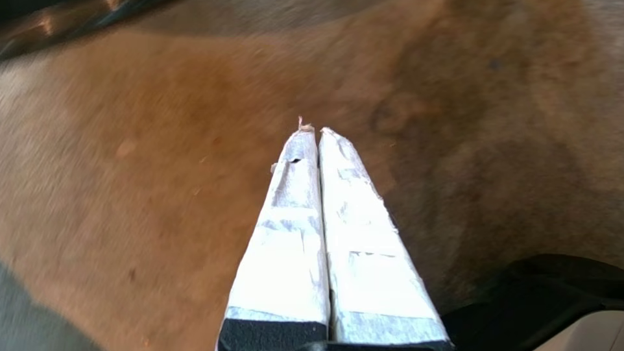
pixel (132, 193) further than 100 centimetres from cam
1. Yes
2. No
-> 2
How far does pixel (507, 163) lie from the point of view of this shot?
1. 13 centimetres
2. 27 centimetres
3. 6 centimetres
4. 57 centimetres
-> 4
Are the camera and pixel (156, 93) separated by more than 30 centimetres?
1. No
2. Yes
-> 2
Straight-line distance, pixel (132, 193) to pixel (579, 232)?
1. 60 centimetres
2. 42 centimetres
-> 1
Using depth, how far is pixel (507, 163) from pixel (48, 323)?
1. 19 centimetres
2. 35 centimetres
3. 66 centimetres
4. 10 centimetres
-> 3
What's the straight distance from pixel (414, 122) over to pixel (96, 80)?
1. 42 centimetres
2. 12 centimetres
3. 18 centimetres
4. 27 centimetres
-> 1
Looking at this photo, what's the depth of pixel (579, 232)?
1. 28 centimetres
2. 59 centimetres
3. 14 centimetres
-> 2
